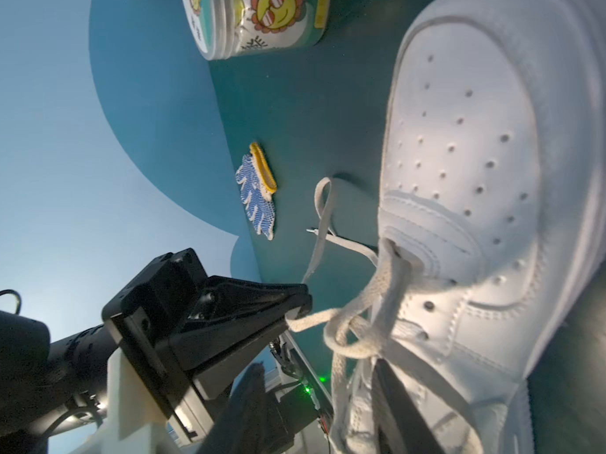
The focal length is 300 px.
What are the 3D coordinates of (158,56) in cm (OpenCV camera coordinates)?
(-27.7, -30.8, 55.9)

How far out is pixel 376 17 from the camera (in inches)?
6.61

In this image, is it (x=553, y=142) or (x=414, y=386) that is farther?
(x=414, y=386)

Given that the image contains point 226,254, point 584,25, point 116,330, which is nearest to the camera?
point 584,25

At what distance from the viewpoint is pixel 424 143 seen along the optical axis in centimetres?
9.8

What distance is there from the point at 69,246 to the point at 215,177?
0.31m

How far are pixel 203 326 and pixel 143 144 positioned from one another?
549mm

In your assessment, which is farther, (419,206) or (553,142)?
(419,206)

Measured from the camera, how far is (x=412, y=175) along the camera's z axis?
10.5 centimetres

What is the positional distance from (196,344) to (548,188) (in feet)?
0.53

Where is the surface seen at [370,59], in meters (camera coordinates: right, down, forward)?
(0.044, -0.101, 0.183)

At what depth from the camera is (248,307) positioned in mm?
188

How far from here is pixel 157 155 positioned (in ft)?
2.02

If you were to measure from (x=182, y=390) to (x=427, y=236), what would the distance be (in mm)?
149

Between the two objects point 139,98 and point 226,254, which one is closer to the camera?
point 139,98

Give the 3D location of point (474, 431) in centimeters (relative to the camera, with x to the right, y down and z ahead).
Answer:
(6.0, 6.7, 10.6)

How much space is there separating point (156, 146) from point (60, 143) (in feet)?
0.51

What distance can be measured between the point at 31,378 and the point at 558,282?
25.5 centimetres

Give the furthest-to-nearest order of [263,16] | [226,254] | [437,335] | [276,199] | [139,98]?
[226,254] > [139,98] > [276,199] > [263,16] > [437,335]

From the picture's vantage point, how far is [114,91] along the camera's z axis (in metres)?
0.55

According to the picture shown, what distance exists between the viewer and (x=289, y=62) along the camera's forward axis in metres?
0.28

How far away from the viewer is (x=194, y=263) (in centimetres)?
20.6

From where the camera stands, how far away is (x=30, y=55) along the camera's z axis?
489 mm
